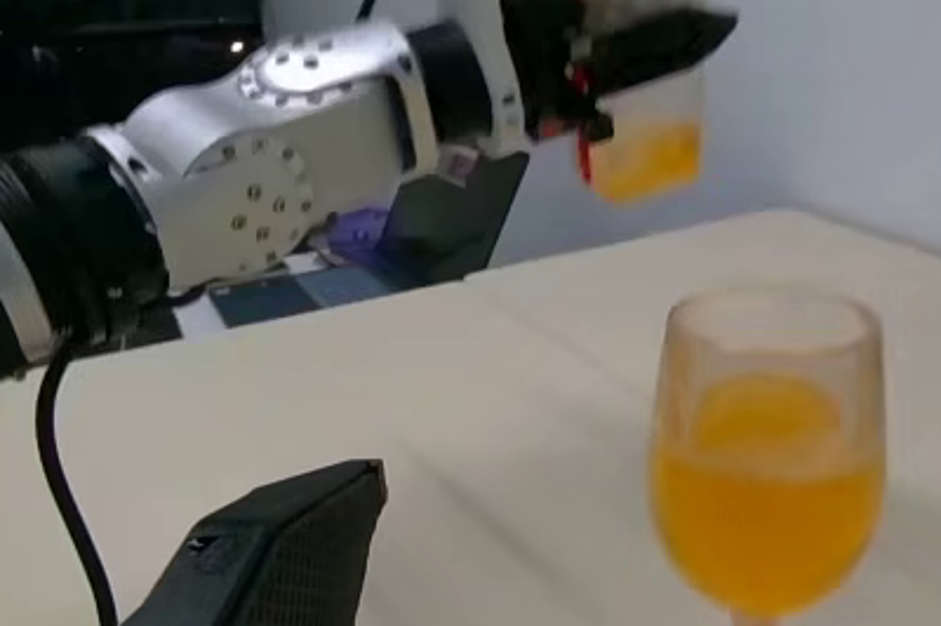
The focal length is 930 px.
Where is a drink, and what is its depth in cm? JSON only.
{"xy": [768, 493], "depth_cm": 22.8}
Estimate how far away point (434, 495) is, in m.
0.477
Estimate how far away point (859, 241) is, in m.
0.823
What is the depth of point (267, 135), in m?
0.314
